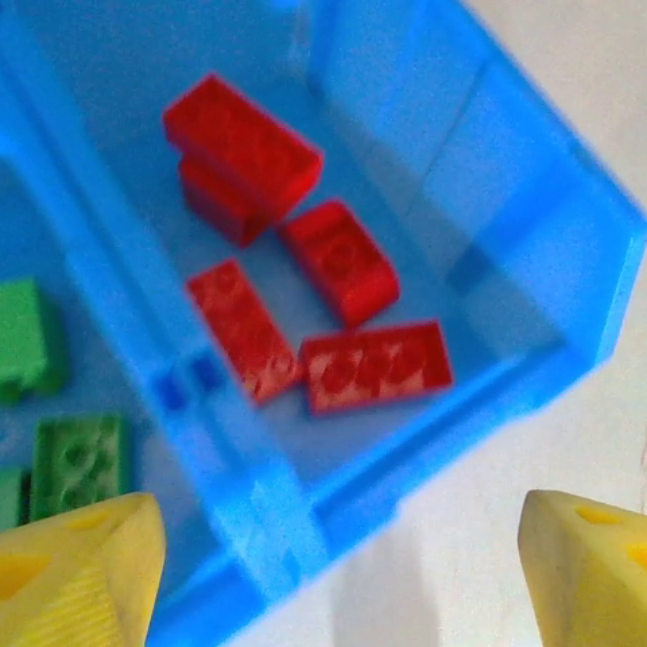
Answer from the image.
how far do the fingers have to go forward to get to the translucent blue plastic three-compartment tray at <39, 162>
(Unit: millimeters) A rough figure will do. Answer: Roughly 81 mm ahead of the tips.
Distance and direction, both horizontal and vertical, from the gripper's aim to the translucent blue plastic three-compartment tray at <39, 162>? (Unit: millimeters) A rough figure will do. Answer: That's 84 mm left and 49 mm up.
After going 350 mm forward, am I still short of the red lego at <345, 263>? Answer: no
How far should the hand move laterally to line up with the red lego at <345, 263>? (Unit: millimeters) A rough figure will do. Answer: About 3 mm right.
